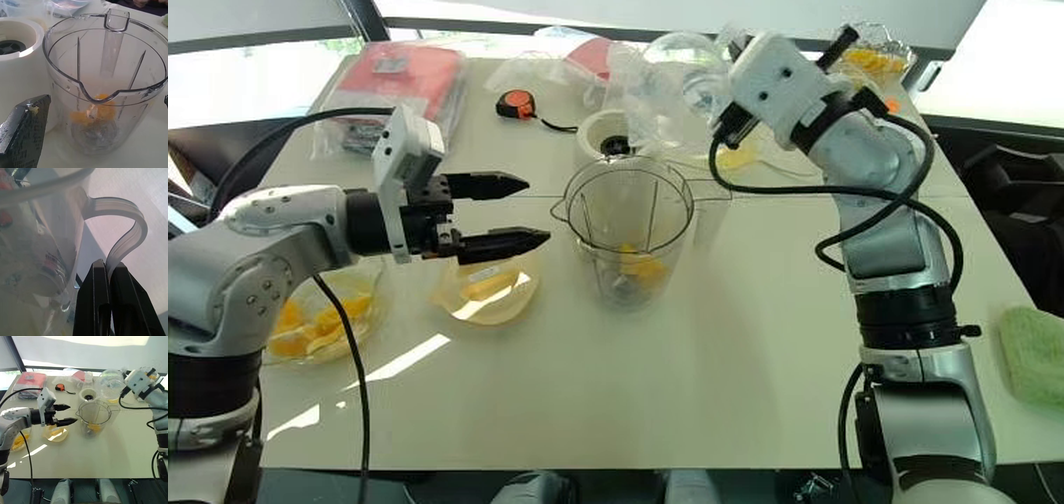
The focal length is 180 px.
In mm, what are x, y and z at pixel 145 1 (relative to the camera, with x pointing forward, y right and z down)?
(854, 302, -408)

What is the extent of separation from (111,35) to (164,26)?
467 mm

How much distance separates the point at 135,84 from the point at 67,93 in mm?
119

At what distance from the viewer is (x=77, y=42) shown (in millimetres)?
229

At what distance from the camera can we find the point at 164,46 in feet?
0.58

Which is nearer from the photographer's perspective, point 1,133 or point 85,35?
point 1,133

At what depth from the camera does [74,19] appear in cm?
20.8

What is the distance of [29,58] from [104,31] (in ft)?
0.32

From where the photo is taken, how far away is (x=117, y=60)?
0.25 m

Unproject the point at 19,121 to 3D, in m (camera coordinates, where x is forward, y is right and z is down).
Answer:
(0.065, -0.024, 0.014)

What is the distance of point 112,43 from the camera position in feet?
0.77

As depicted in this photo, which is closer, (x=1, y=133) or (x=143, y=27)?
(x=1, y=133)

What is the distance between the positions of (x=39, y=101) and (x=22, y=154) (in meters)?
0.03

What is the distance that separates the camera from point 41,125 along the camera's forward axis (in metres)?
0.08

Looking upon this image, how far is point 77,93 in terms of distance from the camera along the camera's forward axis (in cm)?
13.8

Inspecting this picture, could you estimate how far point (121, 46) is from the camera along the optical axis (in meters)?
0.23

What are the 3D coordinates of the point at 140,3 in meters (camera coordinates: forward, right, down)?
(0.867, 0.282, -0.404)

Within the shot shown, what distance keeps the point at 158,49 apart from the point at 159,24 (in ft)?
1.60

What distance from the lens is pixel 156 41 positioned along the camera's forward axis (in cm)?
19.0

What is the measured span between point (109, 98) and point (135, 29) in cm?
11.5
